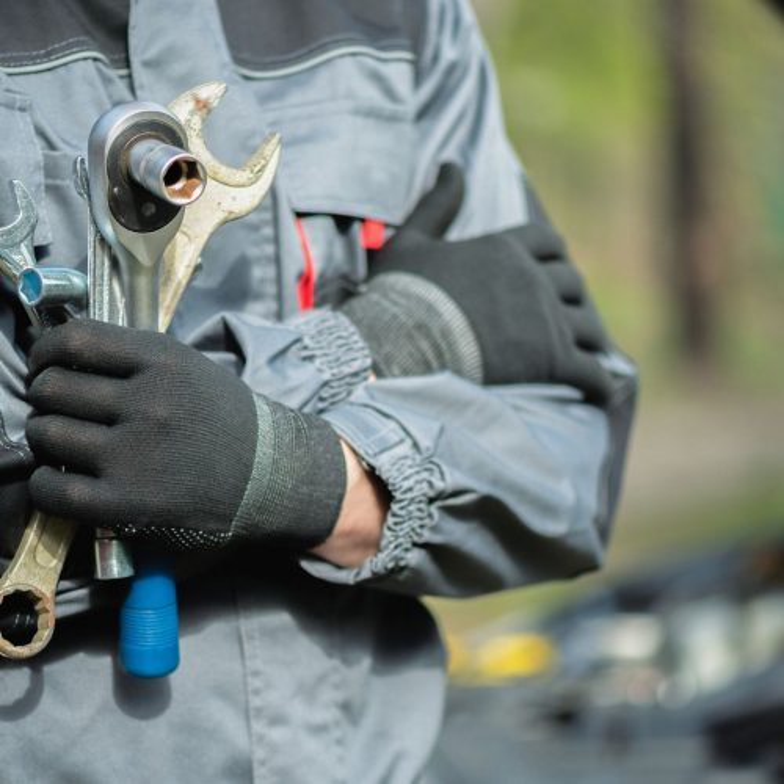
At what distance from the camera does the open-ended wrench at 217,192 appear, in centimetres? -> 95
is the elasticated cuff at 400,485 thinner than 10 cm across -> yes
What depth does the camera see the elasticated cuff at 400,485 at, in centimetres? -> 97
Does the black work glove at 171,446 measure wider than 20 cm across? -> no
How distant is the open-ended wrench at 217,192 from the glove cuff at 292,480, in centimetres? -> 14
